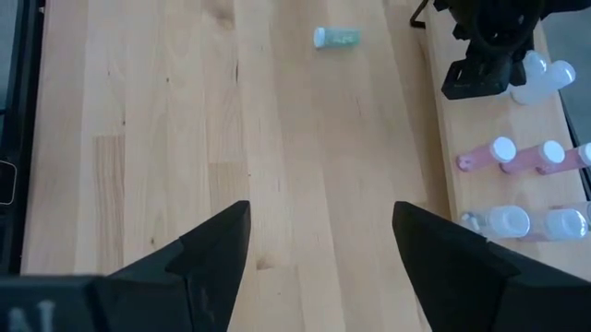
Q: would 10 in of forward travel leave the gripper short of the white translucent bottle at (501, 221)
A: no
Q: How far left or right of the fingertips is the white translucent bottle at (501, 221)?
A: 7.7 in to the right
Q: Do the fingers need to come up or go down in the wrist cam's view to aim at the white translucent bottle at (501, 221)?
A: down
